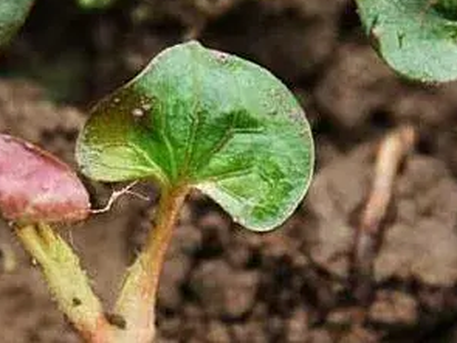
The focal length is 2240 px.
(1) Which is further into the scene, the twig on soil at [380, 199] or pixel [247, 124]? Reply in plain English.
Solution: The twig on soil at [380, 199], by depth.
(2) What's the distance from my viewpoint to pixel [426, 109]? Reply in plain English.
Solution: Depth: 25.3 centimetres.
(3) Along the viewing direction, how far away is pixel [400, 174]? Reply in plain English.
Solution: Maybe 24.7 centimetres.
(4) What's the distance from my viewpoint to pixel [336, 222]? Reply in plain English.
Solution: It's roughly 24.2 centimetres from the lens.
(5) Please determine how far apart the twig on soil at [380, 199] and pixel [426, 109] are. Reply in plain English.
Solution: Estimated: 1.5 centimetres.
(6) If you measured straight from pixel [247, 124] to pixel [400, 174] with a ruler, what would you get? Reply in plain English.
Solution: About 4.9 centimetres.
